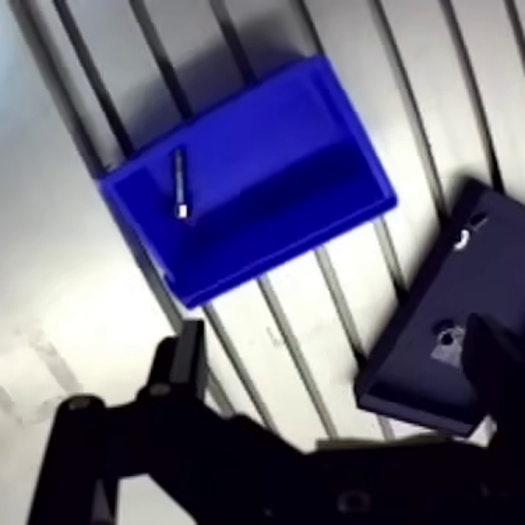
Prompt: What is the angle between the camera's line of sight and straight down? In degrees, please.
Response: 25°.

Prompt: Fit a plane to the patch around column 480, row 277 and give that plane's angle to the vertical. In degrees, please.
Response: 89°.

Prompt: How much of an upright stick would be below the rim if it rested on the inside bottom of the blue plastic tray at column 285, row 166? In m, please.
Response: 0.069 m.

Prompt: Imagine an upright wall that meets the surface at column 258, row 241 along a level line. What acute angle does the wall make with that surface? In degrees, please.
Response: 3°.

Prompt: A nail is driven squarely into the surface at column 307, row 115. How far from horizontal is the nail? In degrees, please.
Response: 88°.

